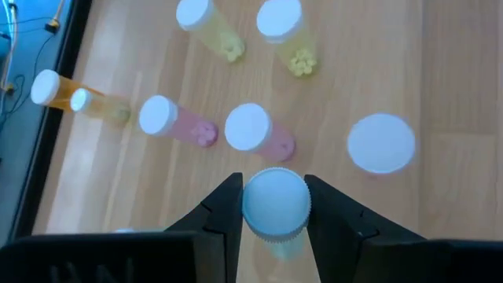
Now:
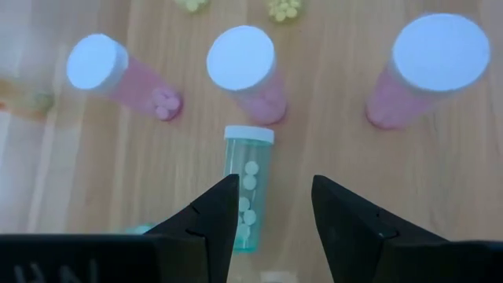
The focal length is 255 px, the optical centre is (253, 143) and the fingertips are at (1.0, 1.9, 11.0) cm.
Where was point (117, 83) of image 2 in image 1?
[170, 129]
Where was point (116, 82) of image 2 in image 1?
[169, 128]
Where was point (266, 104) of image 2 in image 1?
[276, 148]
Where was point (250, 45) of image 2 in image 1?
[253, 119]
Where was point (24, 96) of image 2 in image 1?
[112, 110]
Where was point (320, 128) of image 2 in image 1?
[320, 166]
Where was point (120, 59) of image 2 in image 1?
[172, 113]
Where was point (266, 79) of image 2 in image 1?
[263, 141]
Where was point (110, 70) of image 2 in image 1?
[165, 122]
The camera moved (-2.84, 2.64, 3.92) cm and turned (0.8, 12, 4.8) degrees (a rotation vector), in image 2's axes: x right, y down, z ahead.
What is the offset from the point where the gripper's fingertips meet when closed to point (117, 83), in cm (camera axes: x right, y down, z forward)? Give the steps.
Same point in image 1: (170, 129)
Lens distortion: small
Corrected for the turn = (170, 129) rotated by (-0.8, -12, -4.8) degrees = (105, 141)
Parallax in y = 141 − 83 = 58 px
Pixels from centre = 141 − 143 = -2 px
Depth = (focal length × move down − pixels from centre × move ahead) / parallax = (255 × 2.64 − (-2) × 3.92) / 58 = (673.2 − (-7.84)) / 58 = 681.04 / 58 = 11.7 cm
Right of the camera = (x − centre x) × depth / focal length = (117 − 253) × 11.7 / 255 = -6.2 cm
Down from the camera = (y − centre y) × depth / focal length = (83 − 143) × 11.7 / 255 = -2.8 cm
Offset = (right, down, depth) − fingertips = (-6.2, -2.8, 11.7) − (1.0, 1.9, 11.0) = (-7.2, -4.7, 0.7) cm
Would the fingertips close on that exact spot? no
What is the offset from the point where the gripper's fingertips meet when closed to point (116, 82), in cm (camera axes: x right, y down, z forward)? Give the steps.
Same point in image 1: (169, 128)
Lens distortion: small
Corrected for the turn = (169, 128) rotated by (-0.8, -12, -4.8) degrees = (104, 140)
Parallax in y = 140 − 82 = 58 px
Pixels from centre = 140 − 143 = -3 px
Depth = (focal length × move down − pixels from centre × move ahead) / parallax = (255 × 2.64 − (-3) × 3.92) / 58 = (673.2 − (-11.76)) / 58 = 684.96 / 58 = 11.8 cm
Right of the camera = (x − centre x) × depth / focal length = (116 − 253) × 11.8 / 255 = -6.3 cm
Down from the camera = (y − centre y) × depth / focal length = (82 − 143) × 11.8 / 255 = -2.8 cm
Offset = (right, down, depth) − fingertips = (-6.3, -2.8, 11.8) − (1.0, 1.9, 11.0) = (-7.3, -4.7, 0.8) cm
Would the fingertips close on that exact spot? no
